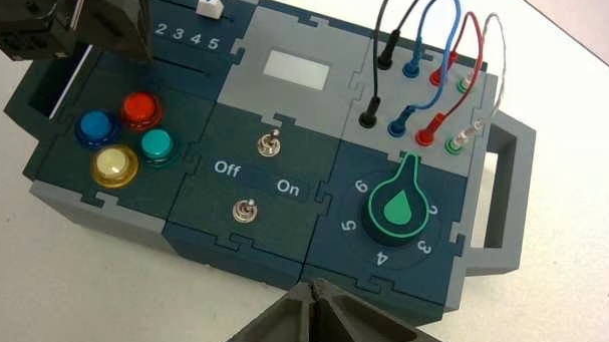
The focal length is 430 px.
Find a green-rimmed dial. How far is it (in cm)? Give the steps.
Position in the image: (394, 216)
Edges: (380, 182), (425, 225)
Size in pixels = √((425 - 380)² + (225 - 182)²) = 62 px
Actual size ≈ 4.1 cm
Depth = focal length × actual size / size in pixels = 430 × 4.1 / 62 = 28.4 cm
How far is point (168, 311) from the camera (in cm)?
36.1
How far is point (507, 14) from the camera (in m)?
0.473
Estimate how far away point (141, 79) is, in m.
0.327
